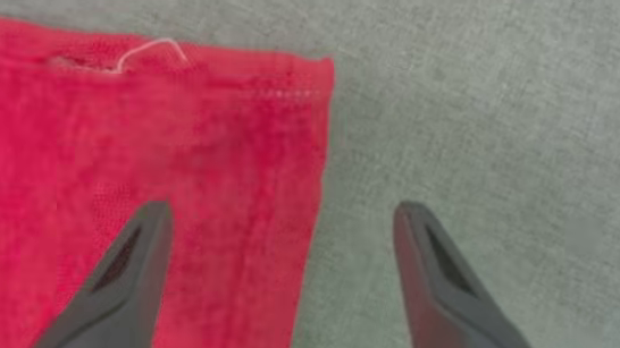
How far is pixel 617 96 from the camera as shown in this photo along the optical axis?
0.626 feet

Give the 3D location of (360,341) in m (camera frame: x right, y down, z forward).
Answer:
(0.014, 0.048, 0.168)

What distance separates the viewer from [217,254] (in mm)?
156

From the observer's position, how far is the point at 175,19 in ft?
0.522

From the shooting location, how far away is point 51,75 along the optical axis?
14.5cm

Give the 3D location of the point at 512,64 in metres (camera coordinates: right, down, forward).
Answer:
(0.065, -0.035, 0.182)

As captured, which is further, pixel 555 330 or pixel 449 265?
pixel 555 330

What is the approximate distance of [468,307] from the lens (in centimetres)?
9.2

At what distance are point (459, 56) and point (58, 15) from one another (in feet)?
0.400

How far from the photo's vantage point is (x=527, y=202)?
0.592ft

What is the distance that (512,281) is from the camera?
17.8 centimetres

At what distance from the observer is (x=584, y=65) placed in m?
0.189

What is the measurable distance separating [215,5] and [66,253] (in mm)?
81

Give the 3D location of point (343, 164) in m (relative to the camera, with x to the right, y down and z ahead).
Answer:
(0.010, -0.003, 0.167)

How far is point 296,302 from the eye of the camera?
0.537ft

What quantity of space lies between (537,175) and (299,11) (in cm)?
9.0

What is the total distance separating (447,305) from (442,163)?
0.087 meters

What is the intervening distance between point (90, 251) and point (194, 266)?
2.8 cm

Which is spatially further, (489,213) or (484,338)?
(489,213)

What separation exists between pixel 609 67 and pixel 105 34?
0.163 metres

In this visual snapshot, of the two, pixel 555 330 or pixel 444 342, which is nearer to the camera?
pixel 444 342
